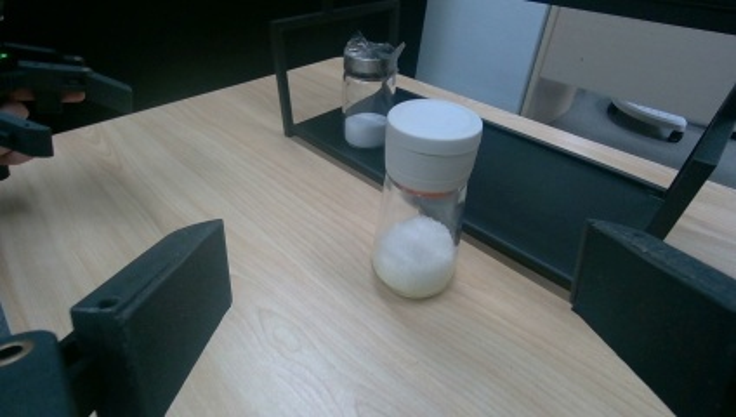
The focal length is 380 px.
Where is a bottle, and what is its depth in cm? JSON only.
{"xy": [433, 127], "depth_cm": 22.2}
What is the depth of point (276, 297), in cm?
29.6
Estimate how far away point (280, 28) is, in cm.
42.1
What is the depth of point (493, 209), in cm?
37.5
